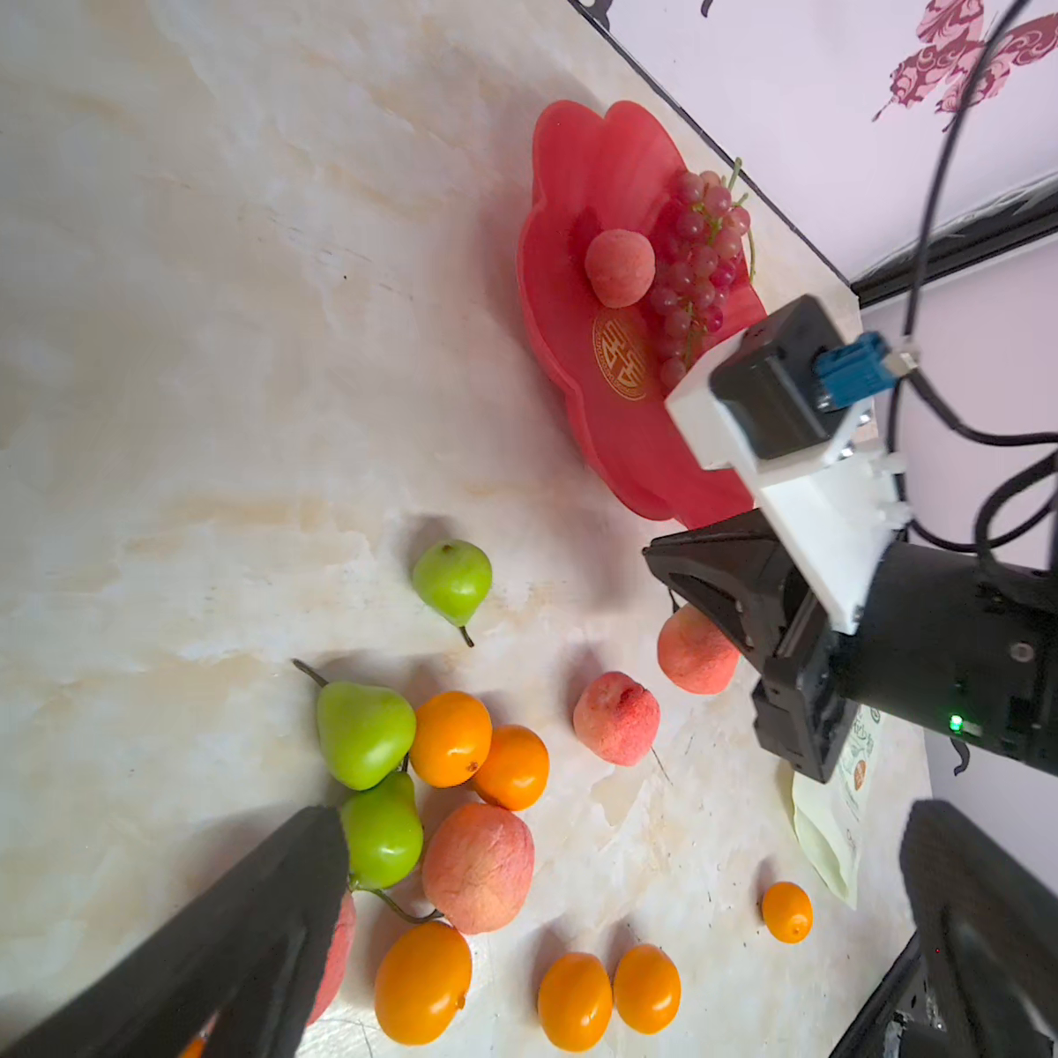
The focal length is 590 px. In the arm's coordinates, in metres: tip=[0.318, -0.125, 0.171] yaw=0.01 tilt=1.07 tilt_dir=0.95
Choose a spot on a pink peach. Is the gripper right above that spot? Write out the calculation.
Pink peach: at (619, 714)
Going straight down, the gripper lands at: (256, 780)
Error right in the image ≈ 0.145 m
Error up in the image ≈ 0.019 m
Image right, in the arm's axes = (cos(yaw), sin(yaw)) = (cos(0.01), sin(0.01)) = (1.000, 0.010)
Image up, in the arm's axes = (-sin(yaw), cos(yaw)) = (-0.010, 1.000)
Move = error right · image right + error up · image up = 0.145 · (1.000, 0.010) + 0.019 · (-0.010, 1.000) = (0.145, 0.020) m
Goal = tip + move = (0.318, -0.125) + (0.145, 0.020) = (0.463, -0.105) m
Length of the move = √(0.145² + 0.020²) = 0.146 m
Lined up (within 0.02 m)? 0.146 ≥ 0.02, so no
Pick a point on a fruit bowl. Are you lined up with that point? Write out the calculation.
Fruit bowl: at (607, 163)
Going straight down, the gripper lands at: (256, 780)
Error right in the image ≈ 0.125 m
Error up in the image ≈ 0.313 m
Image right, in the arm's axes = (cos(yaw), sin(yaw)) = (cos(0.01), sin(0.01)) = (1.000, 0.010)
Image up, in the arm's axes = (-sin(yaw), cos(yaw)) = (-0.010, 1.000)
Move = error right · image right + error up · image up = 0.125 · (1.000, 0.010) + 0.313 · (-0.010, 1.000) = (0.122, 0.314) m
Goal = tip + move = (0.318, -0.125) + (0.122, 0.314) = (0.440, 0.189) m
Length of the move = √(0.122² + 0.314²) = 0.337 m
Lined up (within 0.02 m)? 0.337 ≥ 0.02, so no
